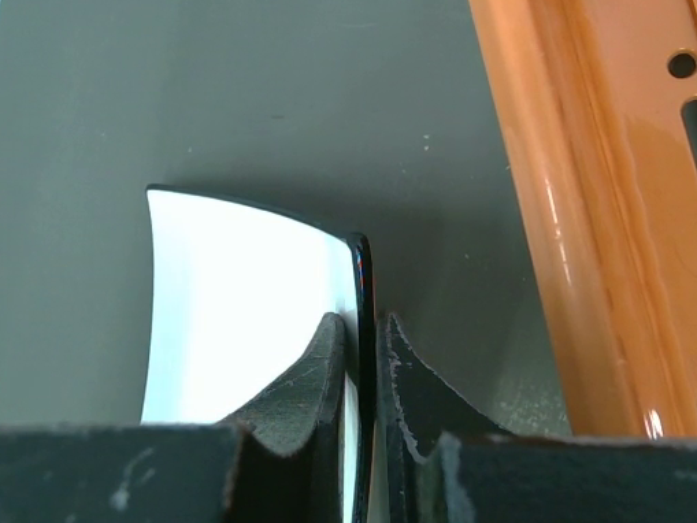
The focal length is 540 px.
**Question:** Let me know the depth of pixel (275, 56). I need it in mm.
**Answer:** roughly 280 mm

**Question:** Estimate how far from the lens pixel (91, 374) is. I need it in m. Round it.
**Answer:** roughly 0.34 m

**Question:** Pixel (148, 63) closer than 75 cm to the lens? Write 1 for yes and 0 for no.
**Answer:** 1

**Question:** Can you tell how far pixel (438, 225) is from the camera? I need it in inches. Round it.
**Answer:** roughly 9 in

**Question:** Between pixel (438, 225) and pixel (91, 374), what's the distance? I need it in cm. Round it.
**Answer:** roughly 24 cm

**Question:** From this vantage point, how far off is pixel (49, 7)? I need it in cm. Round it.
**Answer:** roughly 36 cm

